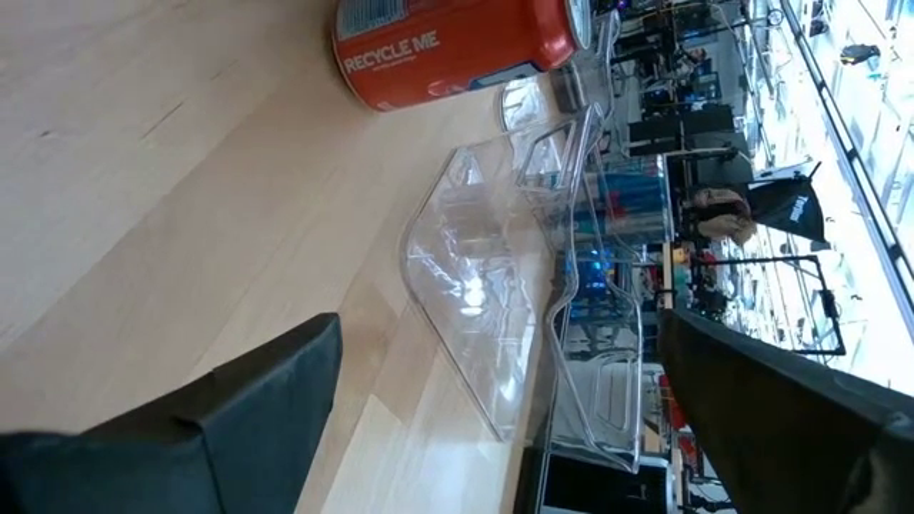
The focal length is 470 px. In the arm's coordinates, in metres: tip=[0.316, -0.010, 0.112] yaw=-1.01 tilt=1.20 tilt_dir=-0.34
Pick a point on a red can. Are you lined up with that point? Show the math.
Red can: pixel (457, 44)
Going straight down, the gripper lands at: (163, 351)
Gap right in the image ≈ 0.071 m
Gap up in the image ≈ 0.148 m
Image right, in the arm's axes = (cos(yaw), sin(yaw)) = (cos(-1.01), sin(-1.01)) = (0.532, -0.847)
Image up, in the arm's axes = (-sin(yaw), cos(yaw)) = (0.847, 0.532)
Move = gap right × image right + gap up × image up = 0.071 × (0.532, -0.847) + 0.148 × (0.847, 0.532) = (0.163, 0.019) m
Goal = tip + move = (0.316, -0.010) + (0.163, 0.019) = (0.479, 0.009) m
Distance to move = √(0.163² + 0.019²) = 0.164 m
Lined up (within 0.02 m)? 0.164 ≥ 0.02, so no
